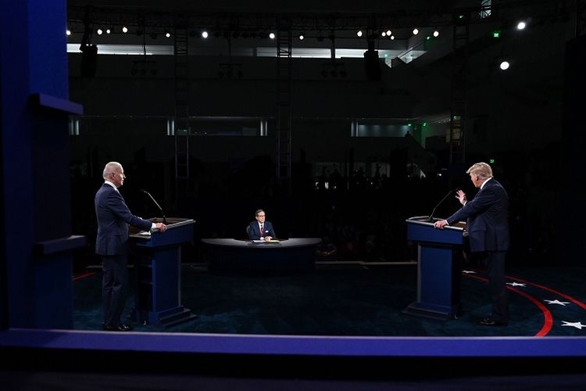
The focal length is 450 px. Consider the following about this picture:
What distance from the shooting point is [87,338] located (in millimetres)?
1470

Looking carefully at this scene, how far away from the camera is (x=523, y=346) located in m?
1.41

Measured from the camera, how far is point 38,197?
1794mm

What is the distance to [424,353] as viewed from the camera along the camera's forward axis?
1.38 metres

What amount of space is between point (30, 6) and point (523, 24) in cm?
1067

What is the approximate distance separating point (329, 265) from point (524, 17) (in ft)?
22.9

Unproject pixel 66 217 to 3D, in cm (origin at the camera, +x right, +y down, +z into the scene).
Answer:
(-102, 10, 200)

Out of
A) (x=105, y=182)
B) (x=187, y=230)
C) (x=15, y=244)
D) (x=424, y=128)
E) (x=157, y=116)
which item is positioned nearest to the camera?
(x=15, y=244)

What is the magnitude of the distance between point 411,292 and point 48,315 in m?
5.09

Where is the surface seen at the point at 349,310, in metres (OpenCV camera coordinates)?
(0.67, 1.36, 5.30)

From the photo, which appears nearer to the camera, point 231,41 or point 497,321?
point 497,321

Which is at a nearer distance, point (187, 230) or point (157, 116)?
point (187, 230)

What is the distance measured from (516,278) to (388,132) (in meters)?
12.0

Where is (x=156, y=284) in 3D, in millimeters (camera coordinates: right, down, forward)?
(-1369, 890, 4488)

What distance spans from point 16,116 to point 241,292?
472cm

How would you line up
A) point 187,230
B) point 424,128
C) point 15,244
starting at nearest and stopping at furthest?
1. point 15,244
2. point 187,230
3. point 424,128

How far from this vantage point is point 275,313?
5.14 m

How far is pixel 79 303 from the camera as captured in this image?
5492 mm

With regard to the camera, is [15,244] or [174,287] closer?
[15,244]

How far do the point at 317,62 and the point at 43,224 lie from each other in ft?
49.7

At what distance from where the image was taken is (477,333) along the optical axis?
438 cm

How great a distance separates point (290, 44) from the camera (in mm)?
11320

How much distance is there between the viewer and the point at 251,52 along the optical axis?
1764 cm
